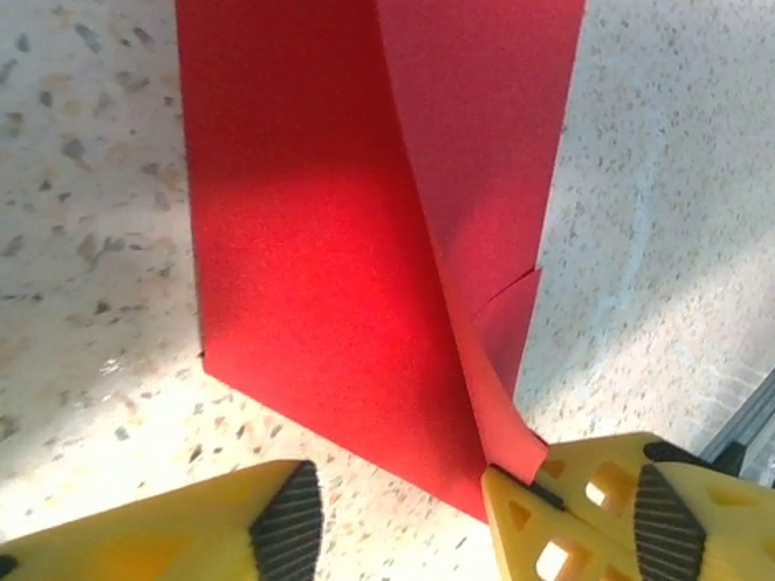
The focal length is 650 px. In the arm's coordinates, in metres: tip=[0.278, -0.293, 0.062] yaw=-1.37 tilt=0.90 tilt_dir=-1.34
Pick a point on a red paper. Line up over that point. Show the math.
Red paper: at (330, 321)
Spot straight below the gripper: (273, 367)
Gap right in the picture ≈ 0.012 m
Gap up in the picture ≈ 0.006 m
Picture right, in the arm's axes = (cos(yaw), sin(yaw)) = (cos(-1.37), sin(-1.37)) = (0.199, -0.980)
Picture up, in the arm's axes = (-sin(yaw), cos(yaw)) = (0.980, 0.199)
Move = gap right × picture right + gap up × picture up = 0.012 × (0.199, -0.980) + 0.006 × (0.980, 0.199) = (0.008, -0.011) m
Target = tip + move = (0.278, -0.293) + (0.008, -0.011) = (0.286, -0.304) m
Length of the move = √(0.008² + (-0.011)²) = 0.014 m
Lined up before moving (within 0.02 m)? 0.014 < 0.02, so yes
